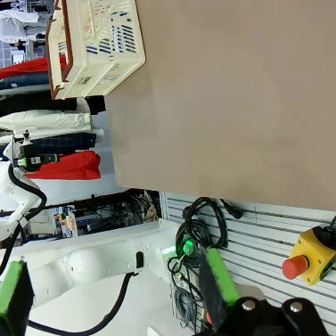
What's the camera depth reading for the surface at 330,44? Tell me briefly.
Approximately 34.9cm.
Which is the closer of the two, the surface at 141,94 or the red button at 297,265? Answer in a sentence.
The red button at 297,265 is in front.
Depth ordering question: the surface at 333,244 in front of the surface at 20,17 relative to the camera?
yes
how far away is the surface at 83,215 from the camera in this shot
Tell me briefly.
Around 387.6cm.
